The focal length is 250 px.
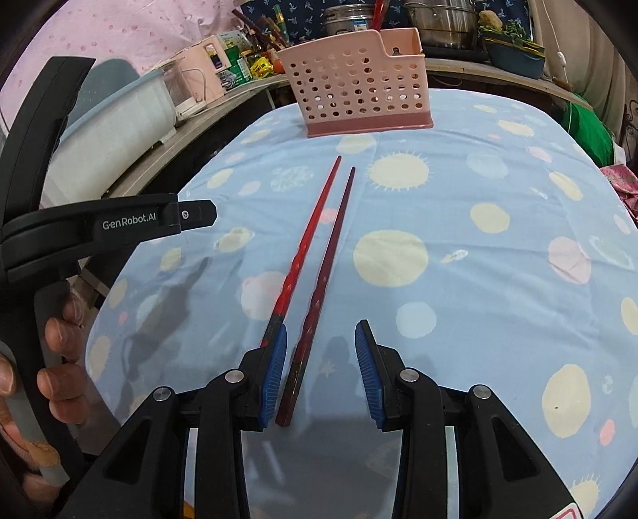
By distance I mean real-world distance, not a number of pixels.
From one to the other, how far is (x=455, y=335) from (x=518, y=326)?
44mm

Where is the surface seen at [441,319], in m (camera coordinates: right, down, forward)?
(0.072, 0.031, 0.133)

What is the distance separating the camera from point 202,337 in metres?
0.173

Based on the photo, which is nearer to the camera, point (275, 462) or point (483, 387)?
point (483, 387)

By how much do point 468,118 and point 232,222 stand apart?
36.4cm

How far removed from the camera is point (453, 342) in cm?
12.3

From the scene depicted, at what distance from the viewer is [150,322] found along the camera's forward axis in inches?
7.86

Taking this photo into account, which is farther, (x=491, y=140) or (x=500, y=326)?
(x=491, y=140)

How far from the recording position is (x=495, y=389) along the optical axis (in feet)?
0.320

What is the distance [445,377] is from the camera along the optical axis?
0.113m

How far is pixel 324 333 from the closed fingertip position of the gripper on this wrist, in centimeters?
2.1

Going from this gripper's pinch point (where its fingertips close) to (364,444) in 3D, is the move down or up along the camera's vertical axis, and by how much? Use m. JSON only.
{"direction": "down", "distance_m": 0.055}

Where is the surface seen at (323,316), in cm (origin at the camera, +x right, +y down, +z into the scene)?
(0.2, 3.1, 15.7)

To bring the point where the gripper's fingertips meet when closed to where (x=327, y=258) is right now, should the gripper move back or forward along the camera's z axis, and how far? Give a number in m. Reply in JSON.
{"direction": "forward", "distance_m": 0.054}

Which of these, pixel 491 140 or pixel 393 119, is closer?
pixel 491 140

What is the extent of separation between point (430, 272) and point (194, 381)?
185 mm

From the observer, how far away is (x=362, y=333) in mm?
107

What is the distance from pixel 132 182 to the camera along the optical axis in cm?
31.7

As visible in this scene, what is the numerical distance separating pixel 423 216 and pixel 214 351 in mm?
192

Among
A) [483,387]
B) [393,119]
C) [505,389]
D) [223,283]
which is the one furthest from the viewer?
[393,119]

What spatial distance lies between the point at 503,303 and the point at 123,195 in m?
0.492

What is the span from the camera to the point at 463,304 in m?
0.134

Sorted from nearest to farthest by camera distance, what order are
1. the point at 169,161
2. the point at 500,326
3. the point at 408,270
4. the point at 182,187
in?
the point at 500,326, the point at 408,270, the point at 169,161, the point at 182,187

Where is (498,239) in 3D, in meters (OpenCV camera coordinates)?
(0.133, -0.022, 0.150)

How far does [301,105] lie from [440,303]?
0.316 metres

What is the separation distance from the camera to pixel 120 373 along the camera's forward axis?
0.561ft

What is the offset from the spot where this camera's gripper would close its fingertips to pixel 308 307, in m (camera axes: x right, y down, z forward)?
(-0.010, -0.011, 0.035)
